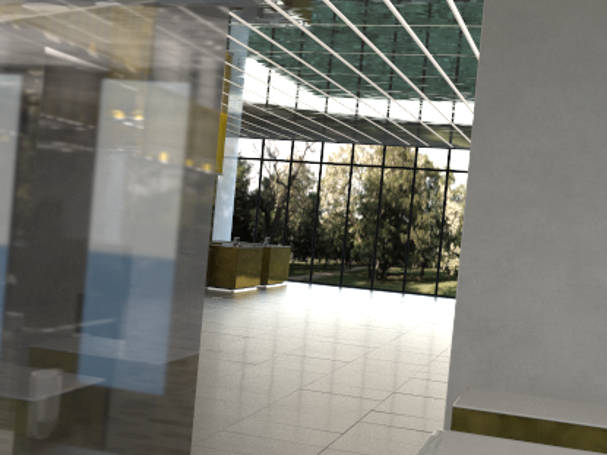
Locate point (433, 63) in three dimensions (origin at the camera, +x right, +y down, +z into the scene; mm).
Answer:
(2436, -3282, 27037)

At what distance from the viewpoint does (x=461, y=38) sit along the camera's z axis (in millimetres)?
23327

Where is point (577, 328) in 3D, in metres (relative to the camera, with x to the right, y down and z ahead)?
(2.58, 1.01, 13.93)

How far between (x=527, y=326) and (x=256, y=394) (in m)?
5.66

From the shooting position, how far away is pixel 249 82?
32.4 meters

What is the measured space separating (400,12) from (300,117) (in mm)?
21813

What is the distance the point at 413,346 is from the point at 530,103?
16087 mm

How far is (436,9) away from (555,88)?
21.9 ft

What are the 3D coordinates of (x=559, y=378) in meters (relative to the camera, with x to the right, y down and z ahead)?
(2.43, 1.52, 13.96)

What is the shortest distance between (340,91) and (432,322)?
8076 mm

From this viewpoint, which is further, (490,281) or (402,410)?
(402,410)

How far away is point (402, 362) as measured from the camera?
2581 centimetres

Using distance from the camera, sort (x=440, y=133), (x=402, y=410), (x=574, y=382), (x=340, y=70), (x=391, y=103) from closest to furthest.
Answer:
(x=574, y=382), (x=402, y=410), (x=340, y=70), (x=391, y=103), (x=440, y=133)

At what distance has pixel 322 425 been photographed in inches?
654

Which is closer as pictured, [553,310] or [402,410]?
[553,310]

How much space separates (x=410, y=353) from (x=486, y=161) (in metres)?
14.1

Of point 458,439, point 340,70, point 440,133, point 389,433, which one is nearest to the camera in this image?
point 458,439

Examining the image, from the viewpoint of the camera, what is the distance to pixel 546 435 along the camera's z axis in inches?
431

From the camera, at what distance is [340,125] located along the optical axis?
147 feet

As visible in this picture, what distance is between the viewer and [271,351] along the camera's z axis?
24939 mm

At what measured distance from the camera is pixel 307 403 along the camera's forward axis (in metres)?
18.4

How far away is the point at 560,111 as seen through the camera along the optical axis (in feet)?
45.9

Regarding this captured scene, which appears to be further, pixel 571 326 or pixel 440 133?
pixel 440 133
